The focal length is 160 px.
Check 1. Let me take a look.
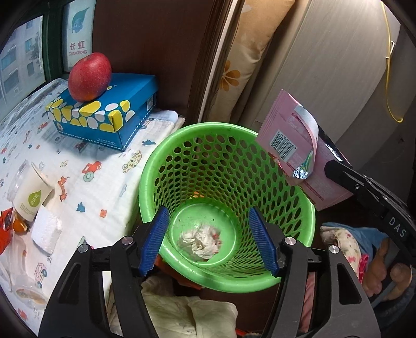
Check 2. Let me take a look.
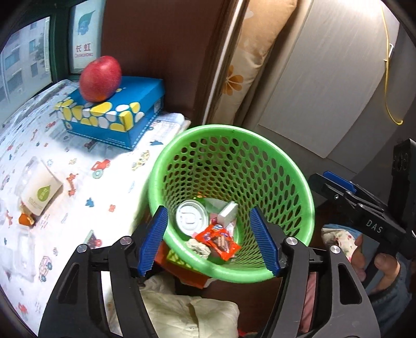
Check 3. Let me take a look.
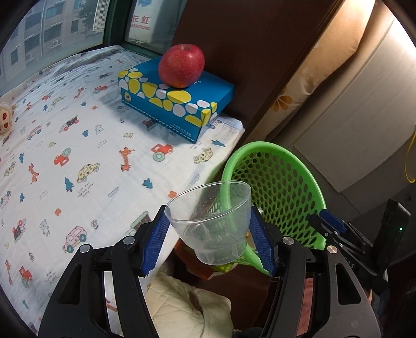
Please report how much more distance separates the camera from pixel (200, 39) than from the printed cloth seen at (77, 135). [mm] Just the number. 52
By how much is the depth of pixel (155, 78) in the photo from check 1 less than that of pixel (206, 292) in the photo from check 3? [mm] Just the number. 88
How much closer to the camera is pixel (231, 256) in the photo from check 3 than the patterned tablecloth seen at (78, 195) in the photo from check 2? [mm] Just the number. 81
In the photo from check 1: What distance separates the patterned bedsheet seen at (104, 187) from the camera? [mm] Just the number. 210
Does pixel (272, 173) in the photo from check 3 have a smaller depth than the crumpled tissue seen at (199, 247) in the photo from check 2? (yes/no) no
